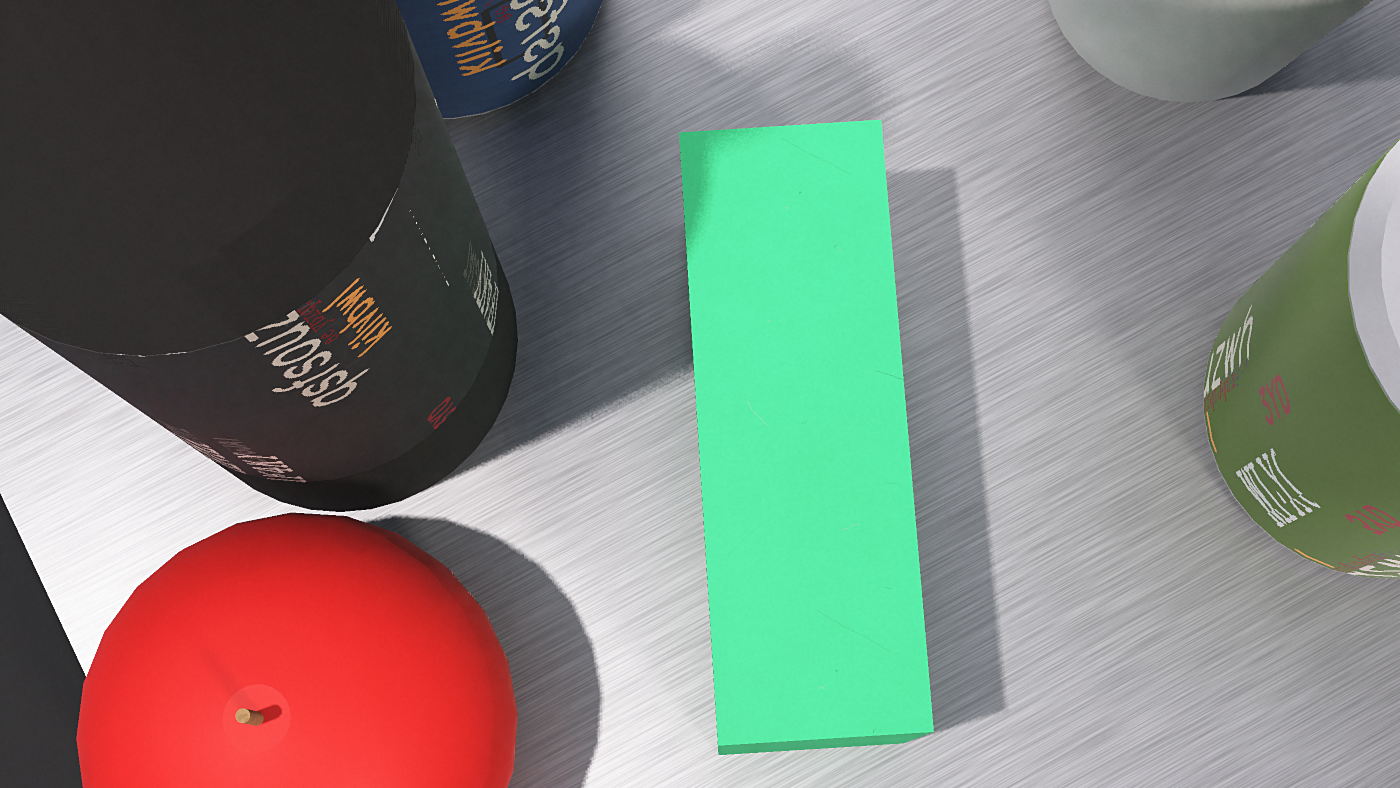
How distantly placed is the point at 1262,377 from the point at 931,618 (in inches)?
3.48

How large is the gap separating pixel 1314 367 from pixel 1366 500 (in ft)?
0.101

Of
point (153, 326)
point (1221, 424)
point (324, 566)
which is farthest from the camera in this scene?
point (1221, 424)

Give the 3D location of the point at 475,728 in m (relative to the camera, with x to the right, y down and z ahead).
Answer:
(-0.041, 0.061, 0.363)

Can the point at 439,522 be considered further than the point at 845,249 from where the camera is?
Yes

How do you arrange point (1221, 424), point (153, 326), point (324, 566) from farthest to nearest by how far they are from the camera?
point (1221, 424)
point (324, 566)
point (153, 326)

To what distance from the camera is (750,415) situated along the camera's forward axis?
1.221ft

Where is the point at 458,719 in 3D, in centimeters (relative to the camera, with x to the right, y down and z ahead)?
(-4.4, 5.9, 35.9)

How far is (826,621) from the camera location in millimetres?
364

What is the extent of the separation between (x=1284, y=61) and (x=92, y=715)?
27.6 centimetres

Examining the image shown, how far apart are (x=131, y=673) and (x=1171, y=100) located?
0.256 meters

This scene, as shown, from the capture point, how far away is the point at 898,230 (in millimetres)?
442

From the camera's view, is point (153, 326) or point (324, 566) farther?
point (324, 566)

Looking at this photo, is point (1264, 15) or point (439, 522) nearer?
point (1264, 15)

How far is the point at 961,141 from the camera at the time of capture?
44.6 cm

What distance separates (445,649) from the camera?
36.2 centimetres

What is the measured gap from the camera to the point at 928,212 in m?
0.443

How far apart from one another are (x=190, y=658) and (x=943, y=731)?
159 mm

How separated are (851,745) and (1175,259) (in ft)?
0.427

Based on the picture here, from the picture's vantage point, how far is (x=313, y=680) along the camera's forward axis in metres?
0.348

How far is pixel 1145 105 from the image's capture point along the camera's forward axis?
0.448 metres

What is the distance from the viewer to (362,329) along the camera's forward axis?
312mm

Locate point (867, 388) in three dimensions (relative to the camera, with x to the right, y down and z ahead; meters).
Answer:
(0.032, -0.001, 0.373)
